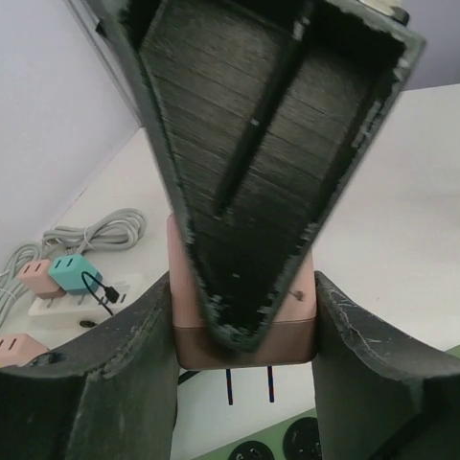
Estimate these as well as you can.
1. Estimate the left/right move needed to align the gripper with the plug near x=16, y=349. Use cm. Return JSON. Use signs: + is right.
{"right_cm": -22.6}
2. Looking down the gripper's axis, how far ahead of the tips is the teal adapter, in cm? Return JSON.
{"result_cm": 18.3}
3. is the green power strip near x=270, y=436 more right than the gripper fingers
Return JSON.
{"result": true}
